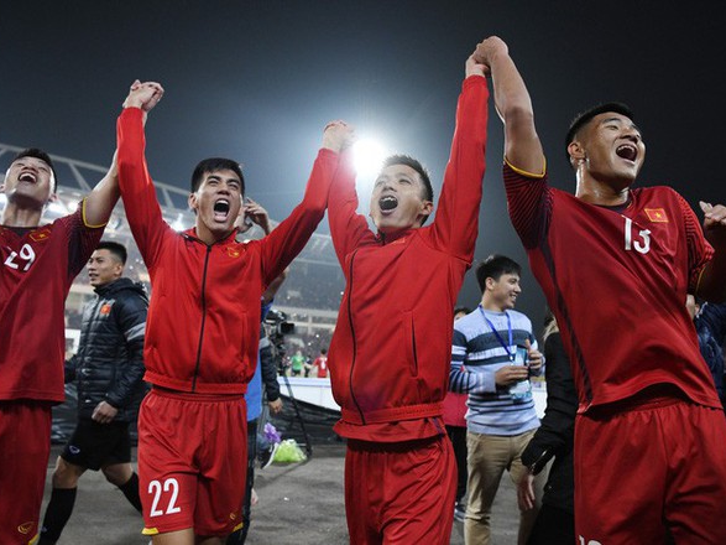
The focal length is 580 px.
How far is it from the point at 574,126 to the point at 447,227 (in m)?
0.73

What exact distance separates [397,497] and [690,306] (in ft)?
10.4

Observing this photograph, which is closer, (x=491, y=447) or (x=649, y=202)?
(x=649, y=202)

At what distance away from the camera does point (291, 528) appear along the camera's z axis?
5.68 meters

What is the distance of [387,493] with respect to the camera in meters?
2.31

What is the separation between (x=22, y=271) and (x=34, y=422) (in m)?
0.78

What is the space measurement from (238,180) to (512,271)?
2.75 metres

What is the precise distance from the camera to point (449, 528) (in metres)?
2.31

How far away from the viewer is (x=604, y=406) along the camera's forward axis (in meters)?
2.05

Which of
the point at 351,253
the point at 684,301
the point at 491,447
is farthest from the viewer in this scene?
the point at 491,447

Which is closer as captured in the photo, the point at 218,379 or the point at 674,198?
the point at 674,198

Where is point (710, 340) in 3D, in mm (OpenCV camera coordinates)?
(2737, 531, 4665)

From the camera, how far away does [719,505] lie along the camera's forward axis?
1.82 meters

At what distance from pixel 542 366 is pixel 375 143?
1331 centimetres

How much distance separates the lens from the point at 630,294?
2088mm

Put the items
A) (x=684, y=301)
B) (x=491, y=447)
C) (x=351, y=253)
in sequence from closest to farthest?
(x=684, y=301) < (x=351, y=253) < (x=491, y=447)

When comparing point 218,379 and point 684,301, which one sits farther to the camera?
point 218,379

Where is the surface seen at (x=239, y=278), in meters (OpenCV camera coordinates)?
(-0.65, 0.03, 3.03)

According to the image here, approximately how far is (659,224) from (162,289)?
2.26 m

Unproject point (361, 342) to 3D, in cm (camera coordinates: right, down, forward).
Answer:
(-1, 30, 251)

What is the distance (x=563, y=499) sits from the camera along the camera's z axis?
290 cm

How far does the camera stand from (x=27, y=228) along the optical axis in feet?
10.3

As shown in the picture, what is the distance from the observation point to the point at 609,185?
7.86ft
